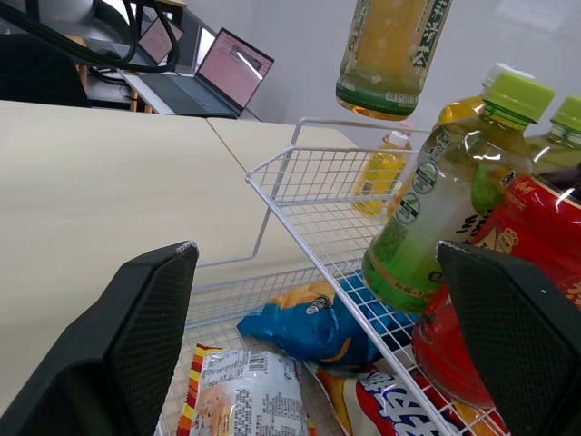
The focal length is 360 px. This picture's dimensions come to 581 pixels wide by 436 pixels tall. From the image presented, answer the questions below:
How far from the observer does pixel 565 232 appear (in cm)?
15.1

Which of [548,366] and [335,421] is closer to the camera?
[548,366]

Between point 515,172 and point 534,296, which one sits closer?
point 534,296

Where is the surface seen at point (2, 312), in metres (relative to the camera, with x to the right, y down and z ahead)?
(-0.269, 0.086, 0.324)

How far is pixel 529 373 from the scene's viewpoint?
2.61 inches

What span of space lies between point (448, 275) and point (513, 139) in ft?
0.465

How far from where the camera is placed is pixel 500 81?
0.200m

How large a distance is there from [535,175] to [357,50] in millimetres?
119

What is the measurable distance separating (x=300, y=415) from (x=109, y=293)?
252mm

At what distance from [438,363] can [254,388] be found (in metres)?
0.140

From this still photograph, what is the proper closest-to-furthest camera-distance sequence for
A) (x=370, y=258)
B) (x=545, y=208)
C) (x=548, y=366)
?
(x=548, y=366) < (x=545, y=208) < (x=370, y=258)

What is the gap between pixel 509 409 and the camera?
0.238ft

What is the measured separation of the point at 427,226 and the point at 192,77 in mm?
1374

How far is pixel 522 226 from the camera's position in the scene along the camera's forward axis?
0.163m

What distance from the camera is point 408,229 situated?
9.41 inches

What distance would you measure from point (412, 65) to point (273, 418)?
25.8 centimetres

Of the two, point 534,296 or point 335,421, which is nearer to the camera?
point 534,296

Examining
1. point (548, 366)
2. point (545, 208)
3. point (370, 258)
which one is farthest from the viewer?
point (370, 258)

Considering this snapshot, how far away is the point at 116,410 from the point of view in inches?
2.35

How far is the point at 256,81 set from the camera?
1252 millimetres

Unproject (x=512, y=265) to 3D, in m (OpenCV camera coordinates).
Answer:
(0.047, 0.010, 0.075)

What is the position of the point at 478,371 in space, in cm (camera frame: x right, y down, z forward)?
(4.4, 3.7, 8.4)

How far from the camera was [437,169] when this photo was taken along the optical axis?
21.9 centimetres
